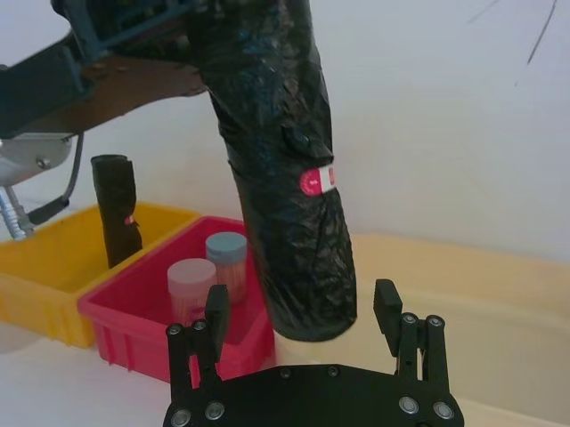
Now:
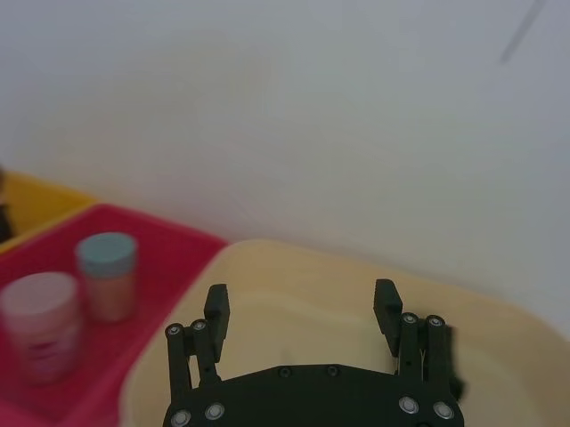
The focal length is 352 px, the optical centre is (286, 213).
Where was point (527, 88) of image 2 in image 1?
out of view
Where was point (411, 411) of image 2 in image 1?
on the gripper
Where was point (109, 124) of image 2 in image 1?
hidden
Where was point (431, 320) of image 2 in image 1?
on the gripper
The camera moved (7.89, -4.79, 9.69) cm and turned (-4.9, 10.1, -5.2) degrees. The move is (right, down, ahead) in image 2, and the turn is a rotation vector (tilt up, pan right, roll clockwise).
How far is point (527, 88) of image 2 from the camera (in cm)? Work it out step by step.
Same point in image 1: out of view, so can't triangulate
Estimated depth ≈ 35.1 cm
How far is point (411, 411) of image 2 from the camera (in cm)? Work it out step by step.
Same point in image 1: it moves with the camera, so can't triangulate
Estimated depth ≈ 9.9 cm
